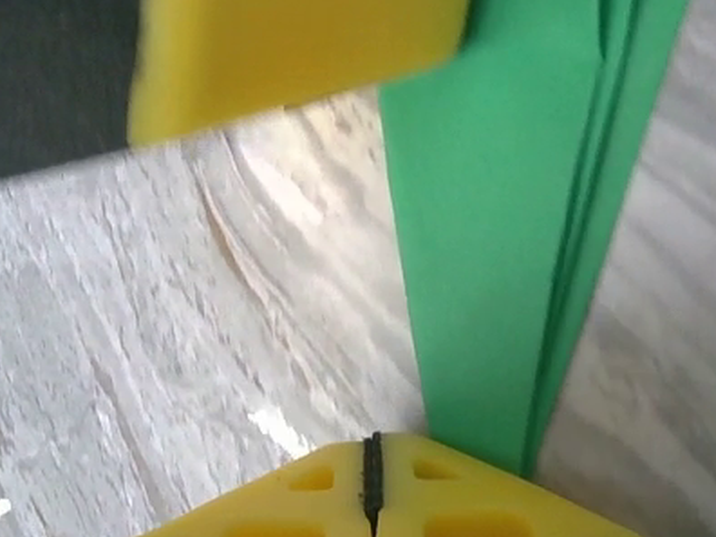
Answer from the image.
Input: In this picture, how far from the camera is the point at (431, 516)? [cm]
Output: 7.3 cm
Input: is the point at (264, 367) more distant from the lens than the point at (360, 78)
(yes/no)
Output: Yes
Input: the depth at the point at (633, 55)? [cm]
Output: 6.9 cm
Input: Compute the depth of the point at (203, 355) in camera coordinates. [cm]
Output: 12.9 cm
